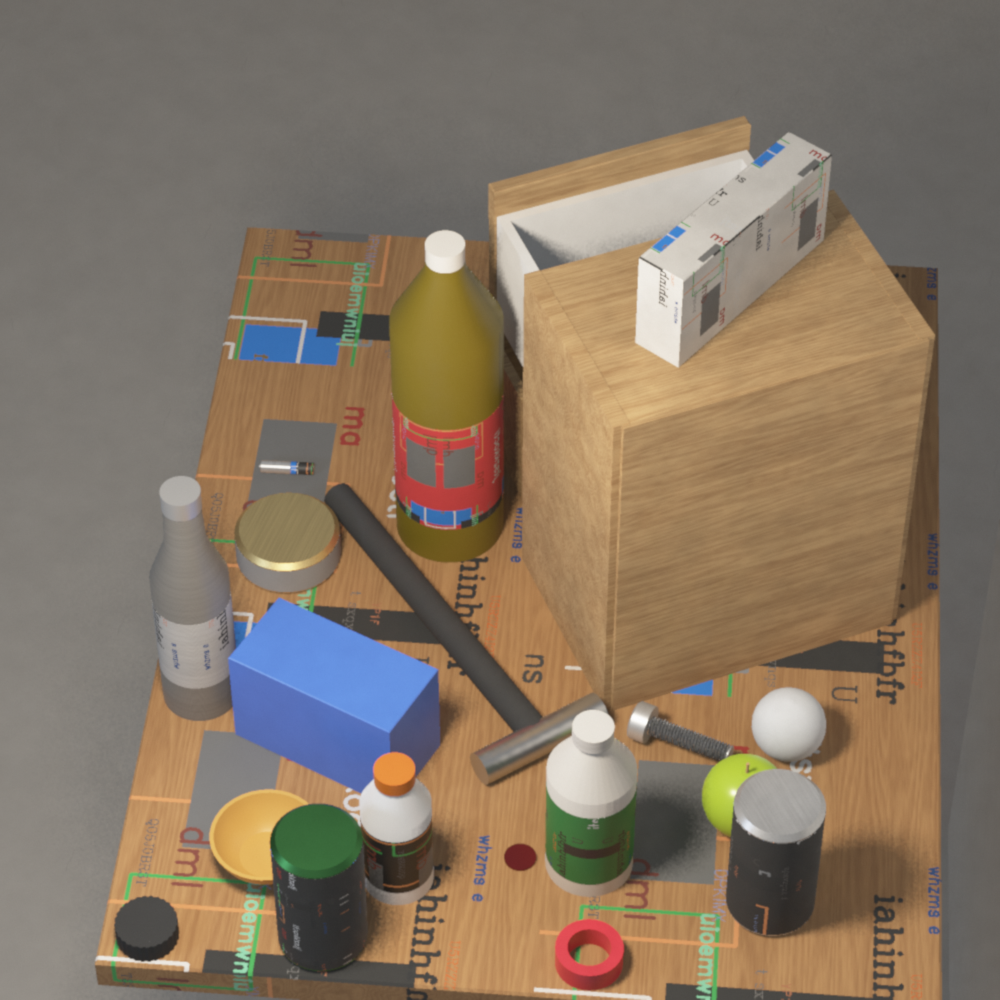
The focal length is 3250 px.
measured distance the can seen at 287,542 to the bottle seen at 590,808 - 0.4 metres
